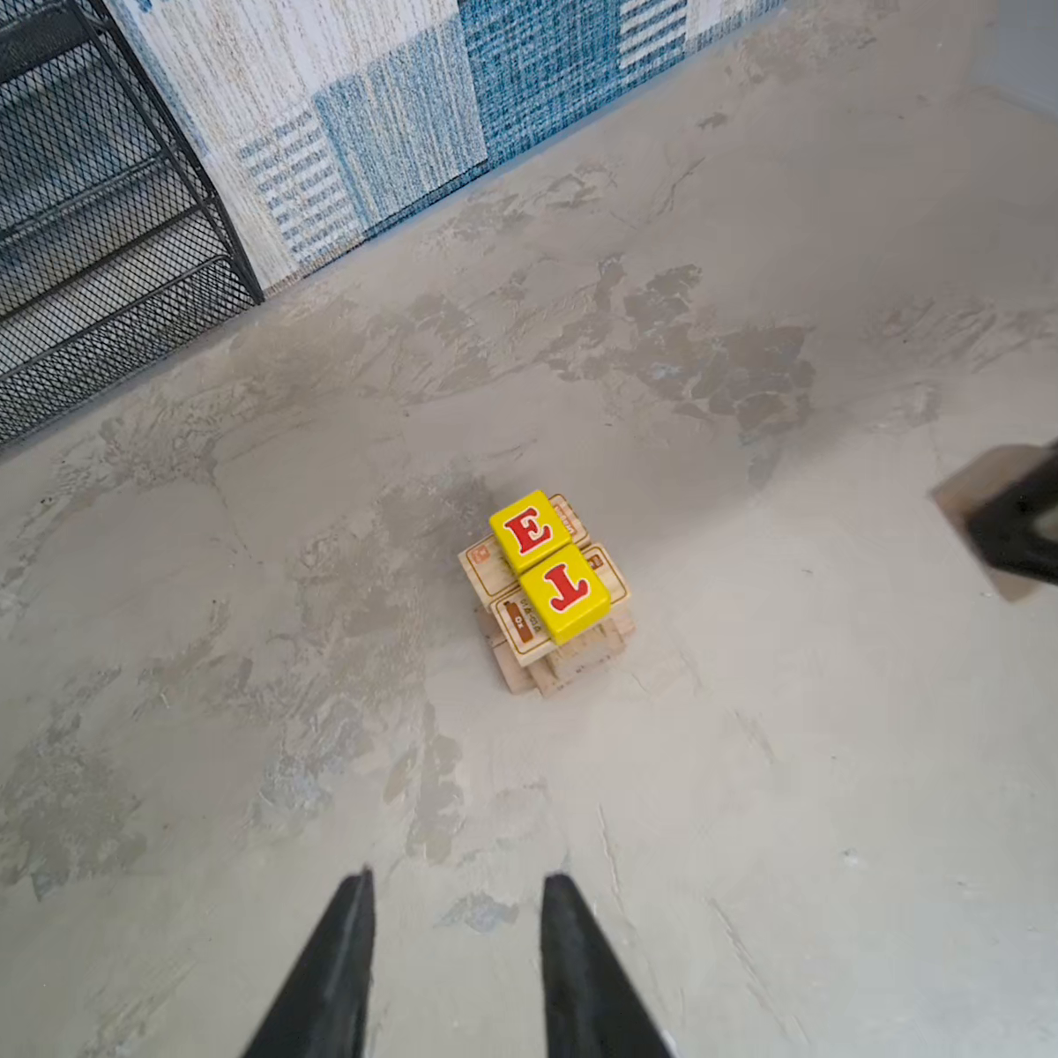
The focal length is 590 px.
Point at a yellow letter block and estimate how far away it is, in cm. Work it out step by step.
Location: (564, 589)
Edges: (537, 612), (596, 574)
Size in pixels = √((596 - 537)² + (612 - 574)²) = 70 px
True size ≈ 2.9 cm
Distance = focal length × true size / size in pixels = 590 × 2.9 / 70 = 24.4 cm
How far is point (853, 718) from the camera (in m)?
0.290
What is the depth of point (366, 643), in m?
0.364
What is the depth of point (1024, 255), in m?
0.373
